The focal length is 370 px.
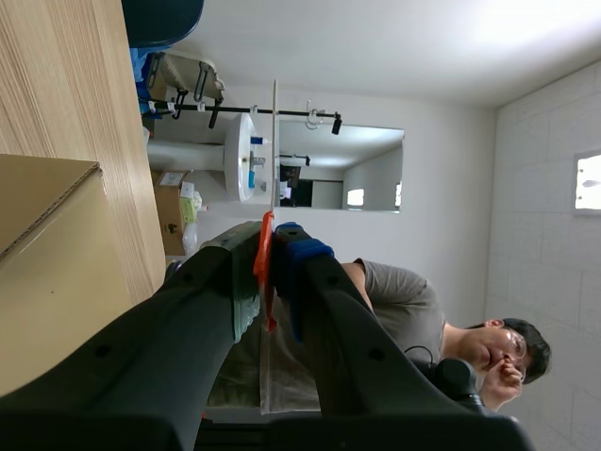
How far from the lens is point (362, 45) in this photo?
165.2 cm

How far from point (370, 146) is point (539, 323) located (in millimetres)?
1390

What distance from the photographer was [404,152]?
2277 millimetres

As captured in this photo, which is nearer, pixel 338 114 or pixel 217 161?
pixel 338 114

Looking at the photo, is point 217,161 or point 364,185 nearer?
point 217,161

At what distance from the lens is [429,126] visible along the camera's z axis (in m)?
2.265

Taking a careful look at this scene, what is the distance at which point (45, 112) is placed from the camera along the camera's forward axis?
0.917 ft

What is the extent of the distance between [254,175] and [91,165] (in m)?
2.170

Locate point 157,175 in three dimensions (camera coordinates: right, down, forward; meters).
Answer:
(-0.793, -0.280, 2.047)

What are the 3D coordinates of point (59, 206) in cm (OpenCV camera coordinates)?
(-8.6, -0.7, 13.2)

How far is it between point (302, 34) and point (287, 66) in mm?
325

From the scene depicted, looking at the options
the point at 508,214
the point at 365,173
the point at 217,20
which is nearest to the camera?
the point at 217,20

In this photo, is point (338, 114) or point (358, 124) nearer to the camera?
point (338, 114)

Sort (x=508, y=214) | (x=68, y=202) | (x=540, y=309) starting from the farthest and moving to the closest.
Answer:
(x=508, y=214), (x=540, y=309), (x=68, y=202)

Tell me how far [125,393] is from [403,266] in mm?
2382

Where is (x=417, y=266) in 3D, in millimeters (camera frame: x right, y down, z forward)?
(740, 259, 2327)

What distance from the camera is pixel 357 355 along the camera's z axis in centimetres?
6.4

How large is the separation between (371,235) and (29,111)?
2159mm

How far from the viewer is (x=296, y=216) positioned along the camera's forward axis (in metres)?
2.311

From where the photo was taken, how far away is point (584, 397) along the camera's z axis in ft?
5.254

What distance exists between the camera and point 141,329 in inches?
2.65

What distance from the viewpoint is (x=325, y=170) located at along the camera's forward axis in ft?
7.991

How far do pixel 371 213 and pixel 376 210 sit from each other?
0.111 m
